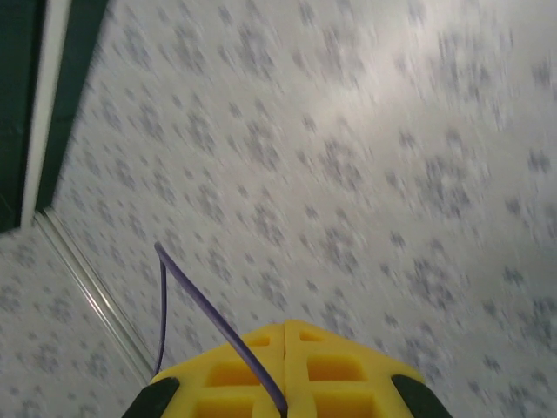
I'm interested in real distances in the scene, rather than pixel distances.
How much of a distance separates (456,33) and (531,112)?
70 millimetres

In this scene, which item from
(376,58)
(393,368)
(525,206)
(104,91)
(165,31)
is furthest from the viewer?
(104,91)

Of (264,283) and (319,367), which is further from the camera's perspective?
(264,283)

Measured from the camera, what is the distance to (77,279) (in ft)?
2.266

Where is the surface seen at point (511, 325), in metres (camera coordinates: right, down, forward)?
(0.183, 0.091, 0.265)

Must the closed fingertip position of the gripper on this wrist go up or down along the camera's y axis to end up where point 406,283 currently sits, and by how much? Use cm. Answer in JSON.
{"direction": "down", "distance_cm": 3.1}

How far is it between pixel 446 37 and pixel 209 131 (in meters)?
0.245

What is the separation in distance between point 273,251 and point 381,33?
0.238 meters

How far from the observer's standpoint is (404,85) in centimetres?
25.1

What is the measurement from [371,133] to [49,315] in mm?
681

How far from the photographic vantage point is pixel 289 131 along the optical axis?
320 millimetres

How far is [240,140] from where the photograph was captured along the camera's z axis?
35.7cm

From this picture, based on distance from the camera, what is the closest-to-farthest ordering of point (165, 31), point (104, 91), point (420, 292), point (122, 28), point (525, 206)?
point (525, 206)
point (420, 292)
point (165, 31)
point (122, 28)
point (104, 91)

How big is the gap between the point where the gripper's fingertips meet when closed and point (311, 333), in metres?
0.014

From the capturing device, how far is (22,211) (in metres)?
2.668

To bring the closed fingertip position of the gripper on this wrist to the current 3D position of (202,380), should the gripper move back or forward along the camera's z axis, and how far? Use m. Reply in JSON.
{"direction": "back", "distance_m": 0.030}

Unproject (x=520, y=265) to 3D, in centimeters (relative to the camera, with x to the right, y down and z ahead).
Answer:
(17.7, 4.1, 24.7)

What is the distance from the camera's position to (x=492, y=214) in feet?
0.809

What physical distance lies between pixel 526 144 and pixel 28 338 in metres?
0.775

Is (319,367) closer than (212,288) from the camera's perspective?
Yes

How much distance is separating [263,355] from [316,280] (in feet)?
0.973

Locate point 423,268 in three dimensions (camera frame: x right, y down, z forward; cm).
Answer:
(12.3, 5.1, 29.1)

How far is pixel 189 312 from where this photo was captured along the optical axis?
537mm

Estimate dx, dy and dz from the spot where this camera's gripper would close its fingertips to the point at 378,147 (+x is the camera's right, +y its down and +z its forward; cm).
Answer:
(7.9, -8.6, 18.5)

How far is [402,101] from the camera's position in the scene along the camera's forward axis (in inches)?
10.04

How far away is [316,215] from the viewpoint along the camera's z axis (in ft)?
1.101

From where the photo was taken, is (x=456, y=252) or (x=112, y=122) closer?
(x=456, y=252)
